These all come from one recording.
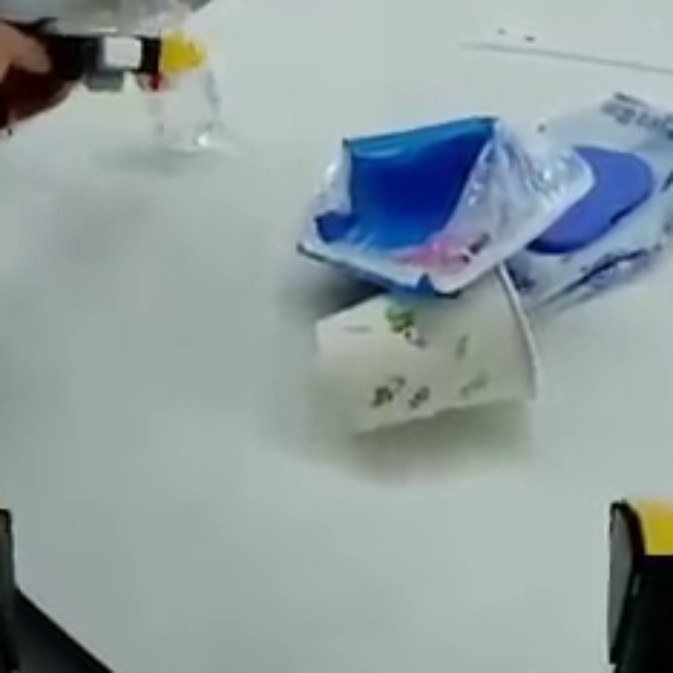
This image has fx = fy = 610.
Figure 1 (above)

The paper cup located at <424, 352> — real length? About 3.3 in.
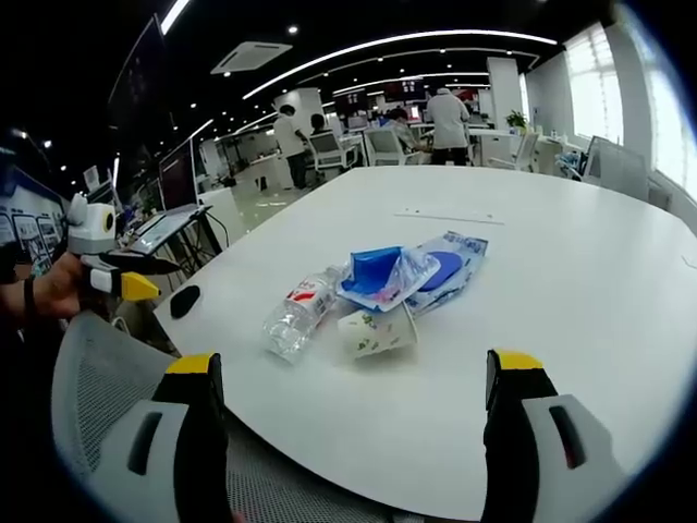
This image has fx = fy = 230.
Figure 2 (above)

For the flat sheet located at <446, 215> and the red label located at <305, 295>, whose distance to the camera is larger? The flat sheet.
